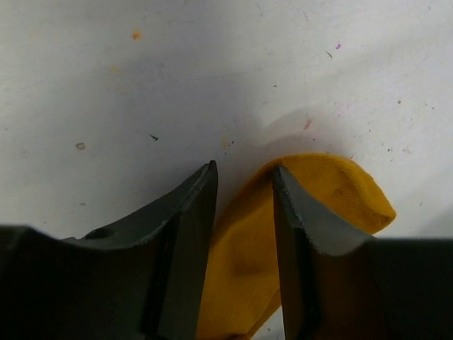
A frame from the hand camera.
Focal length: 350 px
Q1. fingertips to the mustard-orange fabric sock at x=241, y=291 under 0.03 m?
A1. No

